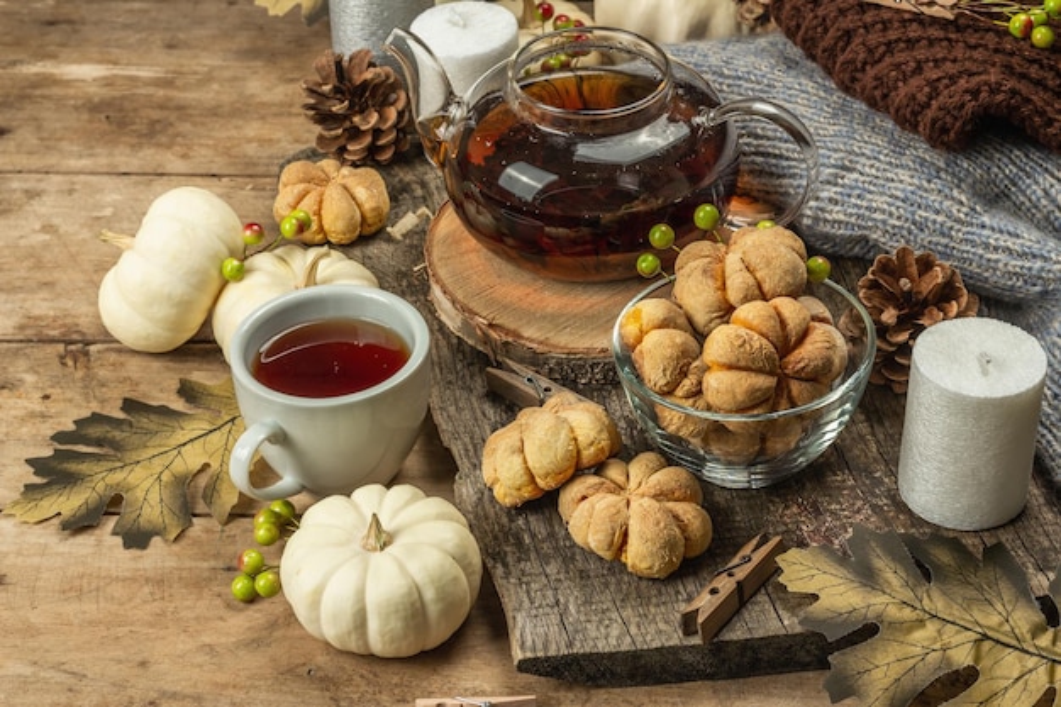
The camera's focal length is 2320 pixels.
Work out how long the glass teapot is.
a) 55 millimeters b) 129 millimeters c) 84 millimeters d) 199 millimeters
Answer:
d
Edge to edge, how wide is the bowl of cookies near [744, 358]?
a) 54 millimeters b) 231 millimeters c) 112 millimeters
Answer:
c
Check whether the white pillar candle near [972, 423] measures more than 40 millimeters from side to side.
a) No b) Yes
Answer:
b
Next: overall length of the white pillar candle near [972, 423].
a) 95 millimeters b) 142 millimeters c) 63 millimeters
Answer:
a
Report the point-to-point distance between the white pillar candle near [972, 423] and the bowl of cookies near [744, 358].
a) 246 millimeters b) 105 millimeters c) 161 millimeters d) 68 millimeters
Answer:
b
How much is the width of the glass bowl near [755, 433]?
a) 48 millimeters b) 105 millimeters
Answer:
b
Could you tell me how far apart the glass teapot near [585, 150] and the round wooden tree slice near [522, 307] really are?
a) 393 millimeters b) 90 millimeters c) 240 millimeters d) 147 millimeters
Answer:
b
How much jaw opening does the white ceramic cup require?
a) 53 millimeters b) 30 millimeters c) 96 millimeters d) 173 millimeters
Answer:
c
